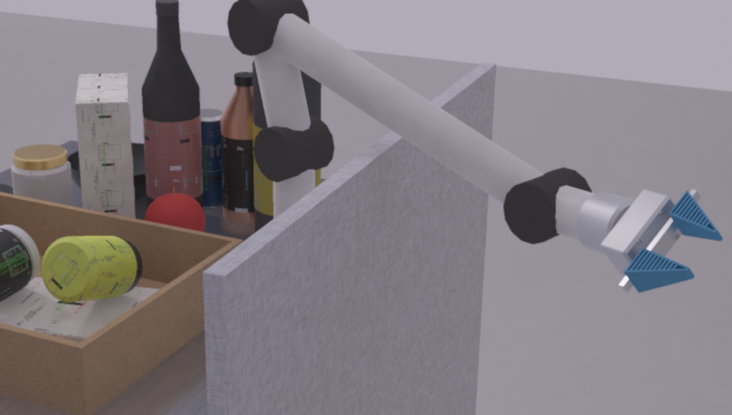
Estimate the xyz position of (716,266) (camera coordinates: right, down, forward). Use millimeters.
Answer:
(1094, 185, 3660)

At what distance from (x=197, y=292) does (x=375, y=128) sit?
12.297ft

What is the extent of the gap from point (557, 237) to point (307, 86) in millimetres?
2512

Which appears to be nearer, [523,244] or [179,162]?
[179,162]

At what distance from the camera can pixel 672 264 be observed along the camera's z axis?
39.66 inches

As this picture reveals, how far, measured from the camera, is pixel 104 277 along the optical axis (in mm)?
1259

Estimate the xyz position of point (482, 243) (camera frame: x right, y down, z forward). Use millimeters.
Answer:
(171, 52, 1716)

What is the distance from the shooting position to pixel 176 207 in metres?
1.475

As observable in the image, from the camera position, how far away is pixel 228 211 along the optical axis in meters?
1.610

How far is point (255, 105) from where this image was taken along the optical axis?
4.892 ft

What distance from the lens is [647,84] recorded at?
5.786 meters

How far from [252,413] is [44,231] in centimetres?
54.8

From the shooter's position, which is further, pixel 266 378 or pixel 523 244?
pixel 523 244

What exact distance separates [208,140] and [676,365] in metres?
1.832

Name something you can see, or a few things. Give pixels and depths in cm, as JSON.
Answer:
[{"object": "box", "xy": [105, 143], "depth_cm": 142.4}, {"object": "bottle", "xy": [171, 114], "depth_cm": 152.1}]

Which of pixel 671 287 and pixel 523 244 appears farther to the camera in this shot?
pixel 523 244

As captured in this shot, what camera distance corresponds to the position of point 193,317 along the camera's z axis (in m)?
1.276

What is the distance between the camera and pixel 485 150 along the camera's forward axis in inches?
46.49
